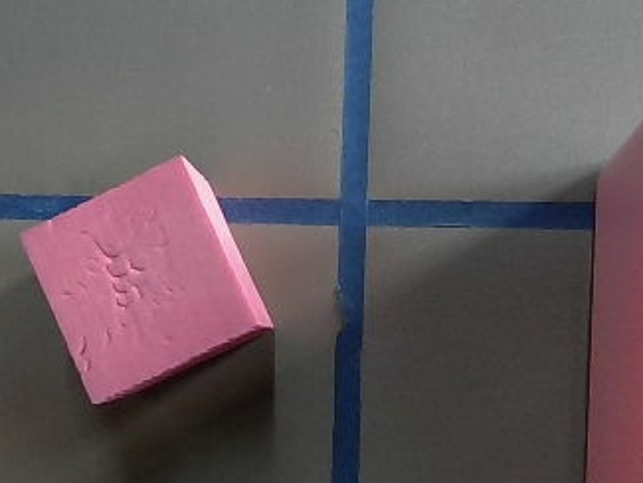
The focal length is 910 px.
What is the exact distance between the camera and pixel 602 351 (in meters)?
0.32

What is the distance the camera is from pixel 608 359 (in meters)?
0.31

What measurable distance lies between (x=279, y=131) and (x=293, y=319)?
2.82 inches

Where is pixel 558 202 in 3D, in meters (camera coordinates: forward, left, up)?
(0.344, -0.086, 0.014)

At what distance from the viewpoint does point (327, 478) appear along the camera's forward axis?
1.104 ft

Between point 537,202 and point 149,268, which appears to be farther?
point 537,202

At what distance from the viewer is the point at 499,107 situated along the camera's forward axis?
0.35 meters

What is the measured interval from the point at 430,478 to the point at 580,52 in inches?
6.51

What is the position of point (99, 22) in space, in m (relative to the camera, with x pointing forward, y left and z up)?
(0.357, 0.087, 0.086)

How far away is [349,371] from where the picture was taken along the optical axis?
34.0 cm

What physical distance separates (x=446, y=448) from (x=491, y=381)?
3.0cm

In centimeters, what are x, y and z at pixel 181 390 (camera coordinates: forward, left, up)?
(34.1, 5.3, -5.7)

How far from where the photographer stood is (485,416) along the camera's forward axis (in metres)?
0.34

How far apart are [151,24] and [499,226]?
0.15 m

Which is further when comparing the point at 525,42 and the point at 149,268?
the point at 525,42

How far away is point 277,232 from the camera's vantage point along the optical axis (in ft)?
1.14

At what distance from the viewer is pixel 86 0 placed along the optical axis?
0.36 m

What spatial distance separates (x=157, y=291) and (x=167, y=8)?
5.01 inches

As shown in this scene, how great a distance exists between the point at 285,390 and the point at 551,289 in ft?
0.34

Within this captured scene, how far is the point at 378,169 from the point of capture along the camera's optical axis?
348 mm
